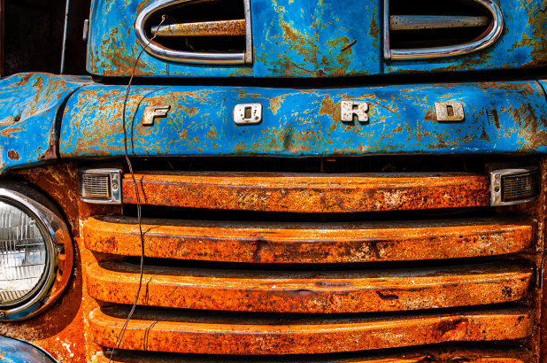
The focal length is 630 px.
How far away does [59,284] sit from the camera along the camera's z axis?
1.89 meters

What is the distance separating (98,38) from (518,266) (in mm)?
1525

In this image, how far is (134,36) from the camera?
6.83 feet

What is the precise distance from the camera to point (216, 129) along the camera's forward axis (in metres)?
1.75

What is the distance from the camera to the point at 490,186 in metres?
1.67

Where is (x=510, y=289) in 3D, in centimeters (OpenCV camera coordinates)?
(64, 29, 164)

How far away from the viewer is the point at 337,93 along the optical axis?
1.76 meters

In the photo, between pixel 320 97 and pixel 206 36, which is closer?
pixel 320 97

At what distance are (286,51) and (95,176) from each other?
2.17ft

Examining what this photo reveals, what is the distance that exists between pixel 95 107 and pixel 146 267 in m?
0.48

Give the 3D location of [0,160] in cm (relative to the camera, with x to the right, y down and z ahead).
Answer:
(-77, -6, 189)

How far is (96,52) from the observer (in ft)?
7.13

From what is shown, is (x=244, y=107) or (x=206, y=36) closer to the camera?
(x=244, y=107)

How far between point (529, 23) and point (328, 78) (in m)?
0.68

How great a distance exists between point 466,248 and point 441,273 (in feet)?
0.32

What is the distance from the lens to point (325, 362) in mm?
1672

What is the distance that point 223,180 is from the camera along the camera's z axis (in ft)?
5.66

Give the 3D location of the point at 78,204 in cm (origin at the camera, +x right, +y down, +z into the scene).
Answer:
(-57, 7, 191)

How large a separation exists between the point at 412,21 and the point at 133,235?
1.06 meters

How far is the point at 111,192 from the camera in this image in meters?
1.82
